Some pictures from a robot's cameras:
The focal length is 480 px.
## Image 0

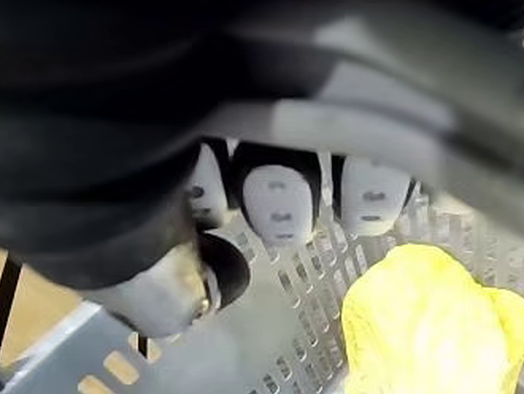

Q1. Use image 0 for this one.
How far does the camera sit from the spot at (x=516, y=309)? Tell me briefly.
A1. Roughly 266 mm from the viewpoint.

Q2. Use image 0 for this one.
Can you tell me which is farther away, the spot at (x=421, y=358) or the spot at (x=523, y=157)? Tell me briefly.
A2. The spot at (x=421, y=358), by depth.

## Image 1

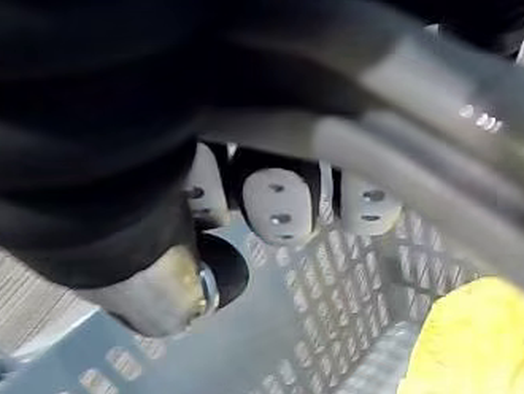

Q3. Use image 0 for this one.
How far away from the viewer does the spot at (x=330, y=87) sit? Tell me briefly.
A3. The camera is 63 mm from the spot at (x=330, y=87).

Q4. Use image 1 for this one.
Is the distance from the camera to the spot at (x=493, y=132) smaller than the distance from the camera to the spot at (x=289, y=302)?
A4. Yes

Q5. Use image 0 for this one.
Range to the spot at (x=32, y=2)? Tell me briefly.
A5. The spot at (x=32, y=2) sits about 49 mm away.

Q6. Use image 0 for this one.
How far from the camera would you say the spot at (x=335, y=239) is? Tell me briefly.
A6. About 285 mm from the camera.

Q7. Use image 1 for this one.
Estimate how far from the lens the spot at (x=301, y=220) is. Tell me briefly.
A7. 101 mm or so.

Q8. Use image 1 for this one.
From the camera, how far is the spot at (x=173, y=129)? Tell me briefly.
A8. It's 65 mm away.

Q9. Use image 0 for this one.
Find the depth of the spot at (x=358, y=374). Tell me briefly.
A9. Close to 280 mm.

